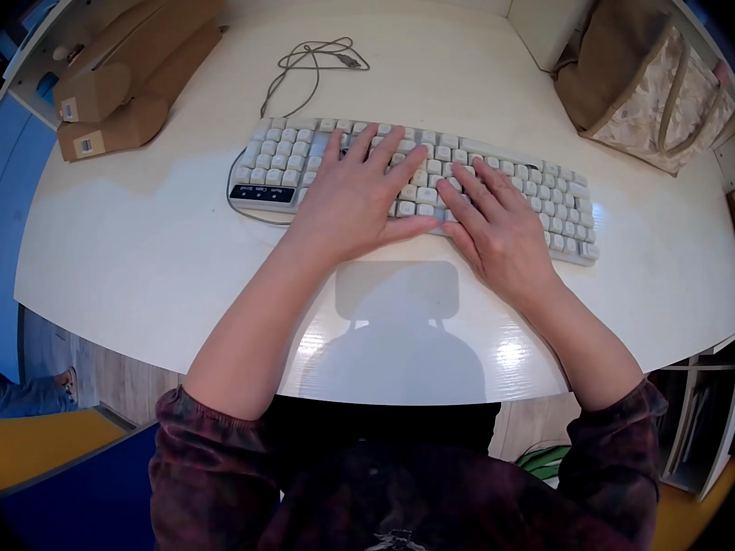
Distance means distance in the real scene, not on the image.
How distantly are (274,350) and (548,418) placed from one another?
1.204m

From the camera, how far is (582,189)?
0.264 metres

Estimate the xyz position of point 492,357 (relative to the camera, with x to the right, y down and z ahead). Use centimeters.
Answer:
(12.6, 8.2, 25.7)

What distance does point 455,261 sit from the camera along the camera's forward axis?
0.276m

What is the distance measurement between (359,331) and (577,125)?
17.27 inches

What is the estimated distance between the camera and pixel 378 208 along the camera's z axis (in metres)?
0.239

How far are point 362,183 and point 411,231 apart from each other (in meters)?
0.061

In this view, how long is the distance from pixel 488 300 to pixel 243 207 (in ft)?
0.881

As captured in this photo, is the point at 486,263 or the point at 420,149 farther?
the point at 420,149

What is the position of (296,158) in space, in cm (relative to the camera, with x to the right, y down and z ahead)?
(-7.5, -12.4, 27.5)

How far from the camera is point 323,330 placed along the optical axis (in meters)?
0.265

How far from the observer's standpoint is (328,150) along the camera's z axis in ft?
0.855

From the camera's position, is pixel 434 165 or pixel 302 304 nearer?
pixel 302 304

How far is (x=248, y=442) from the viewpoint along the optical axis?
204 mm

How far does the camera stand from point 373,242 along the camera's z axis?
0.245 meters

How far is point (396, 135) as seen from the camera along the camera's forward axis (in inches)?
10.57

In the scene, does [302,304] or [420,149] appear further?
[420,149]

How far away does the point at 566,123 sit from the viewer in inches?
12.07

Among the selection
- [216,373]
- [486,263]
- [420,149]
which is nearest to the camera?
[216,373]

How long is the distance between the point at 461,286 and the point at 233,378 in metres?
0.227

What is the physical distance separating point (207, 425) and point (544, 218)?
385 millimetres

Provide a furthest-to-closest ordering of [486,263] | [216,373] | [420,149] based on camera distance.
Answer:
[420,149]
[486,263]
[216,373]

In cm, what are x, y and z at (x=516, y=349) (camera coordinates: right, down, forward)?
(15.5, 7.8, 25.7)
